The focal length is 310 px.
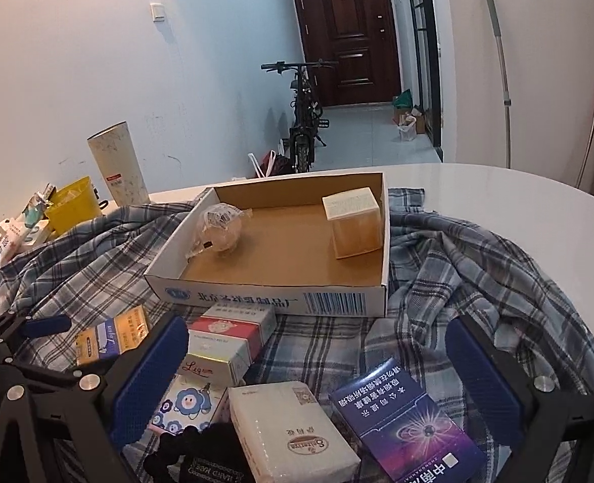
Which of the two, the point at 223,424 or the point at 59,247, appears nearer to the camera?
the point at 223,424

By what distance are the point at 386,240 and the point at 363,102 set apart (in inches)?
159.32

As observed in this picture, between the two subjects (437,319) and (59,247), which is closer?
(437,319)

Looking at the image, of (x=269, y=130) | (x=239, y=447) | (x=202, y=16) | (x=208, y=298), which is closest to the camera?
(x=239, y=447)

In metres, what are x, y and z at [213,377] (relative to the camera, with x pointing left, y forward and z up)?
(0.057, 0.193, -0.092)

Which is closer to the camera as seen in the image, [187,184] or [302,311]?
[302,311]

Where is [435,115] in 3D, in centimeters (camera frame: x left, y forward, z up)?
(-112.1, 221.0, 102.4)

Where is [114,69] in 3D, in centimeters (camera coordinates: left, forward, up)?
(67.3, 85.5, 60.7)

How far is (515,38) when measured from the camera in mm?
911

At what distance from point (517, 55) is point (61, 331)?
1.71 meters

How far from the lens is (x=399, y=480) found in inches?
4.78

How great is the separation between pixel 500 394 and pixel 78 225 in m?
0.51

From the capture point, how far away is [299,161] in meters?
1.86

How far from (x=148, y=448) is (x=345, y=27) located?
4.21 m

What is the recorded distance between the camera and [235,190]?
1.379 feet

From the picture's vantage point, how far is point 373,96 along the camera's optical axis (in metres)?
3.67

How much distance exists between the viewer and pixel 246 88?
1972mm

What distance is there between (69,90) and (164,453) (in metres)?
1.02

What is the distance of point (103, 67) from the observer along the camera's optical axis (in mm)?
803

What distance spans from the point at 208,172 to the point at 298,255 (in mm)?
1359

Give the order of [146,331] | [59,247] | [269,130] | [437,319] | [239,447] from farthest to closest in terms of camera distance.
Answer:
[269,130] → [59,247] → [146,331] → [437,319] → [239,447]

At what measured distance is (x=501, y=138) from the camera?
1203 mm

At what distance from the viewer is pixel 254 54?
80.87 inches
